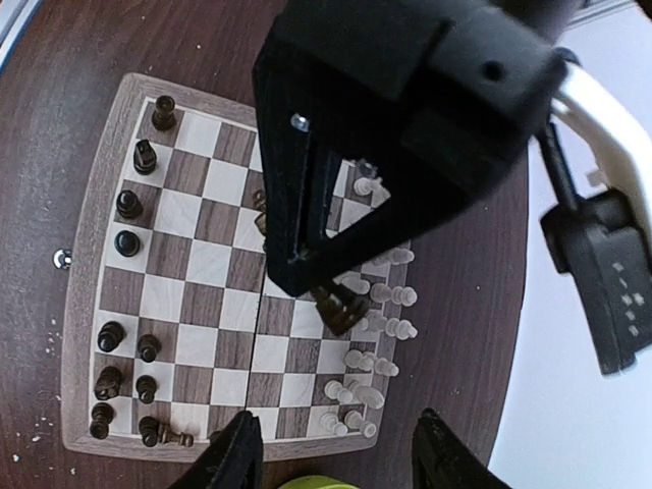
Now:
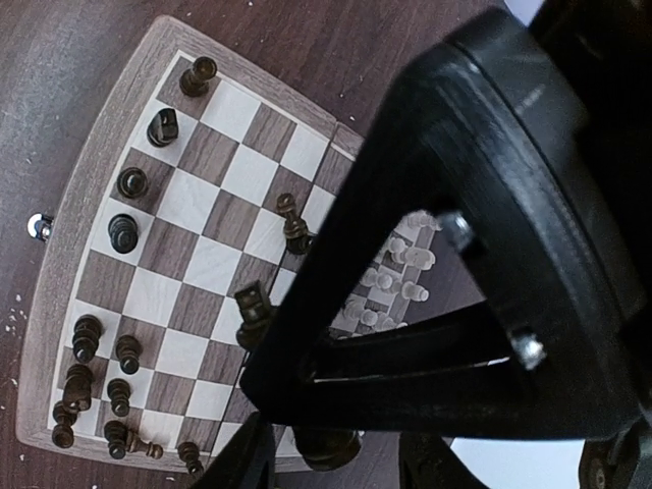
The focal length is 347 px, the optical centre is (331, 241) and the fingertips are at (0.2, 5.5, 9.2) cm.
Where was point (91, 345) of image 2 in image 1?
[116, 347]
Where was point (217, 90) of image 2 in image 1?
[183, 120]
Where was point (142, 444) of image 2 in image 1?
[173, 435]
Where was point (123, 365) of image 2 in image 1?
[143, 354]
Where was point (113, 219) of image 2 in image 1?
[118, 236]
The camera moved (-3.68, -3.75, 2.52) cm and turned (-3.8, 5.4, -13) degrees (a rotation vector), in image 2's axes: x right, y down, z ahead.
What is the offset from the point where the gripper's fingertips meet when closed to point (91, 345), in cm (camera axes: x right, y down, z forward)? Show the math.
In image 1: (116, 347)
Lens distortion: too large to triangulate
Estimated depth ≈ 13.7 cm
Right of the camera ≈ -11.8 cm
Down from the camera ≈ 5.1 cm
Offset = (right, down, depth) − fingertips = (-11.8, 5.1, 13.7) − (0.2, 5.5, 9.2) = (-12.0, -0.4, 4.5) cm
Between the fingers? no
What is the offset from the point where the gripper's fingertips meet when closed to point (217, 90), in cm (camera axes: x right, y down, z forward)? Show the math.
In image 1: (183, 120)
Lens distortion: too large to triangulate
Estimated depth ≈ 18.8 cm
Right of the camera ≈ -6.9 cm
Down from the camera ≈ -9.2 cm
Offset = (right, down, depth) − fingertips = (-6.9, -9.2, 18.8) − (0.2, 5.5, 9.2) = (-7.1, -14.7, 9.6) cm
Between the fingers? no
